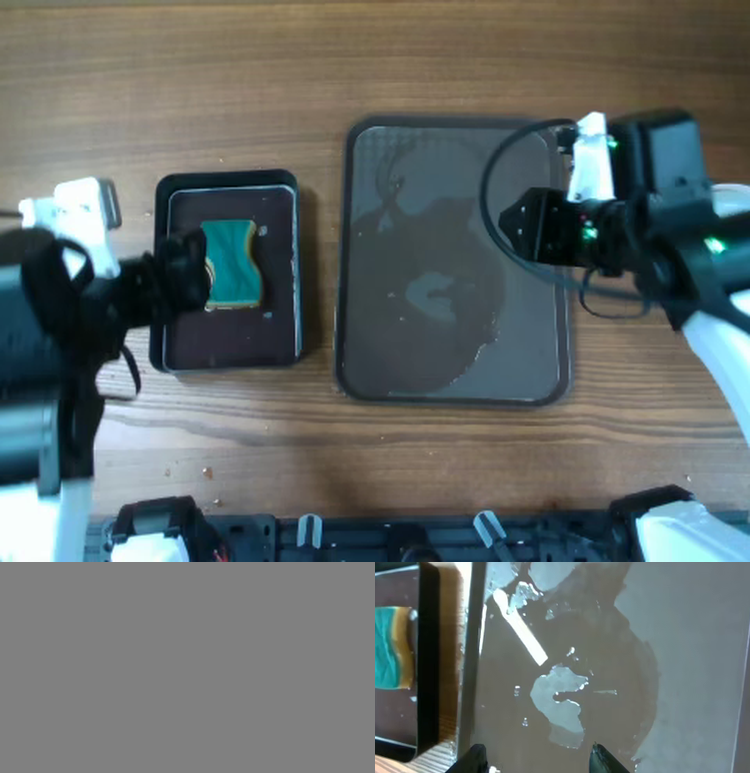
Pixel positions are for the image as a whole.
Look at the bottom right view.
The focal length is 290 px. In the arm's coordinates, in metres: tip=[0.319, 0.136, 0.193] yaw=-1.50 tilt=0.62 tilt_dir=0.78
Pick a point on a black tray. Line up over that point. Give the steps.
Black tray: at (430, 653)
Where the gripper would land: (627, 694)
Gap right in the image: about -0.246 m
Gap up in the image: about 0.040 m
Image right, in the arm's axes = (cos(yaw), sin(yaw)) = (cos(-1.50), sin(-1.50)) = (0.071, -0.997)
Image up, in the arm's axes = (-sin(yaw), cos(yaw)) = (0.997, 0.071)
Move = gap right * image right + gap up * image up = -0.246 * (0.071, -0.997) + 0.040 * (0.997, 0.071) = (0.022, 0.248) m
Goal = tip + move = (0.319, 0.136) + (0.022, 0.248) = (0.341, 0.384) m
Distance to move = sqrt(0.022^2 + 0.248^2) = 0.249 m
Lined up already (within 0.02 m)? 0.249 >= 0.02, so no
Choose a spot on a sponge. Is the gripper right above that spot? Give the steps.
Sponge: at (386, 648)
Where the gripper would land: (627, 694)
Gap right in the image: about -0.307 m
Gap up in the image: about 0.047 m
Image right, in the arm's axes = (cos(yaw), sin(yaw)) = (cos(-1.50), sin(-1.50)) = (0.071, -0.997)
Image up, in the arm's axes = (-sin(yaw), cos(yaw)) = (0.997, 0.071)
Move = gap right * image right + gap up * image up = -0.307 * (0.071, -0.997) + 0.047 * (0.997, 0.071) = (0.025, 0.309) m
Goal = tip + move = (0.319, 0.136) + (0.025, 0.309) = (0.344, 0.445) m
Distance to move = sqrt(0.025^2 + 0.309^2) = 0.310 m
Lined up (within 0.02 m)? 0.310 >= 0.02, so no
